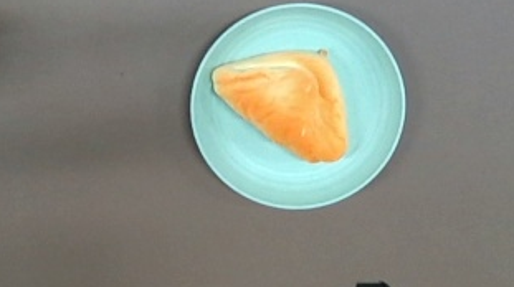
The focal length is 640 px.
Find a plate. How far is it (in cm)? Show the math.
Position in the image: (257, 167)
Edges: (190, 106), (405, 106)
Size in pixels = 405 - 190 = 215 px
Real size ~ 20.2 cm
Depth = focal length * real size / size in pixels = 640 * 20.2 / 215 = 60.1 cm
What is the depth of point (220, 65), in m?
0.598
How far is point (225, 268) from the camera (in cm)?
65.3
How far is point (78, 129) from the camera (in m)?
0.628
